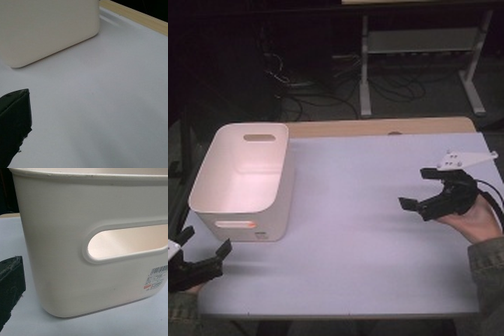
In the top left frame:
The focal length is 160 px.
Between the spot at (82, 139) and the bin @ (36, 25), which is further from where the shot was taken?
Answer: The bin @ (36, 25)
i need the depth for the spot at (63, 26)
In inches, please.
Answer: 13.6 inches
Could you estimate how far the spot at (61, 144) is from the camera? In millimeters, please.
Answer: 233 millimeters
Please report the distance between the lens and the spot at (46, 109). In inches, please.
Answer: 11.0 inches
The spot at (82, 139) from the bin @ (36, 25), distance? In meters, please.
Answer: 0.224 meters
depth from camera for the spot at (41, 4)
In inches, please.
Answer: 11.6 inches
